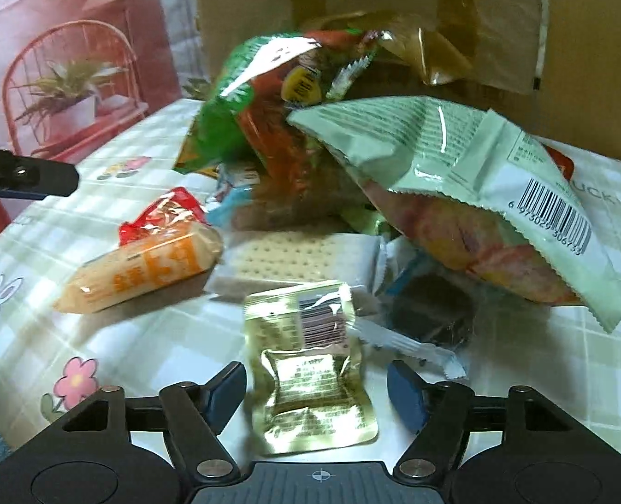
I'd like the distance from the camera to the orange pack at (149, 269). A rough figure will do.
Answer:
205 mm.
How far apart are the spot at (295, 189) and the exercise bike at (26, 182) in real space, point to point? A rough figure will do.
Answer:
Not visible.
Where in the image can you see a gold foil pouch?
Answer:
(315, 380)
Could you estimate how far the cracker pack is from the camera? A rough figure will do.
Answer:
204 mm.
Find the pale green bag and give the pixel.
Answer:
(471, 186)
